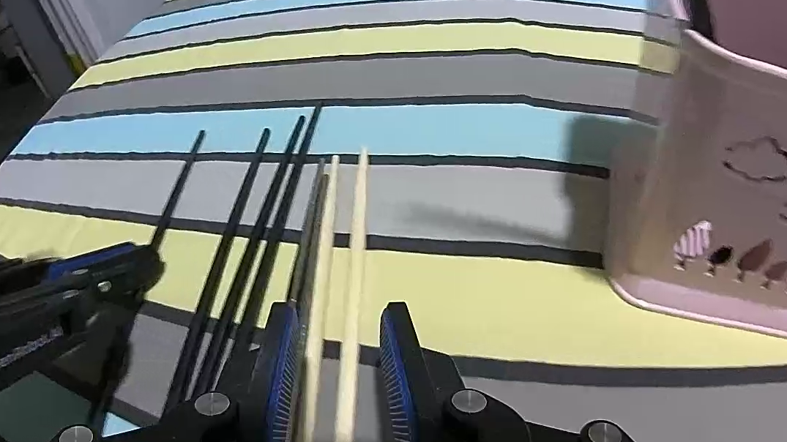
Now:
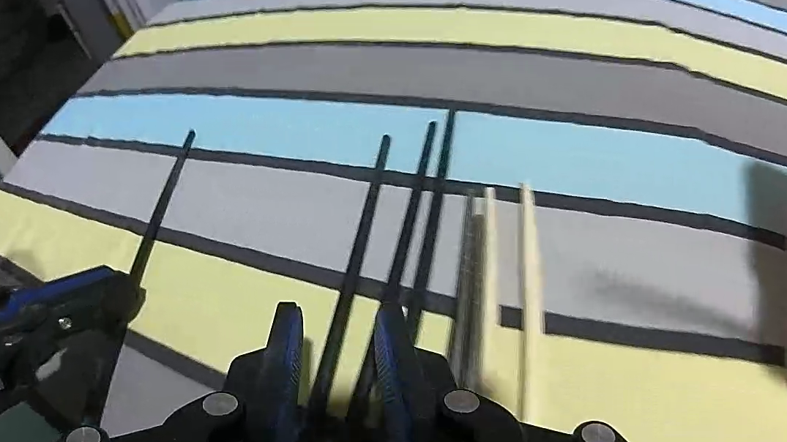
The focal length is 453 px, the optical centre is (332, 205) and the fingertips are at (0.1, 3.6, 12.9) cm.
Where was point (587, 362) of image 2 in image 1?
[403, 267]
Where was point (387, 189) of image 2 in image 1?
[263, 165]
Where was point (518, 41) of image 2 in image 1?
[382, 49]
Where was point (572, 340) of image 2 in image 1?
[391, 252]
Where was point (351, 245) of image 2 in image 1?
[233, 205]
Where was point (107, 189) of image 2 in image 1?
[65, 189]
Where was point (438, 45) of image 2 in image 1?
[318, 59]
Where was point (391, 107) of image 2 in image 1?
[275, 109]
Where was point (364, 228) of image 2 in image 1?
[244, 194]
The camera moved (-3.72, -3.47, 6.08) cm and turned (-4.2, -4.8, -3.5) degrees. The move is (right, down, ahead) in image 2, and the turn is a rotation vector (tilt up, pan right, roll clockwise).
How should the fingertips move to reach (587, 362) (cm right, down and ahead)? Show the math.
Match in image 1: (403, 267)
Lens distortion: too large to triangulate
Depth by eye: about 11.8 cm
Right of the camera: about 7.9 cm
Down from the camera: about 4.9 cm
Offset = (right, down, depth) - fingertips = (7.9, 4.9, 11.8) - (0.1, 3.6, 12.9) = (7.8, 1.3, -1.1) cm
Is that point where the fingertips would close? no
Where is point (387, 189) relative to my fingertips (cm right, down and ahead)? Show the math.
Match in image 1: (263, 165)
Lens distortion: small
Corrected for the turn = (263, 165) rotated by (4.2, 4.8, 3.5) degrees = (305, 129)
Disparity in x = 305 - 387 = -82 px
Pixels from centre = 305 - 332 = -27 px
Depth = (focal length * move right - pixels from centre * move ahead) / disparity = (453 * (-3.72) - (-27) * 6.08) / (-82) = (-1685.16 - (-164.16)) / (-82) = -1521 / (-82) = 18.5 cm
Right of the camera = (x - centre x) * depth / focal length = (387 - 332) * 18.5 / 453 = 2.2 cm
Down from the camera = (y - centre y) * depth / focal length = (189 - 205) * 18.5 / 453 = -0.7 cm
Offset = (right, down, depth) - fingertips = (2.2, -0.7, 18.5) - (0.1, 3.6, 12.9) = (2.1, -4.3, 5.6) cm
Is that point where the fingertips would close? no
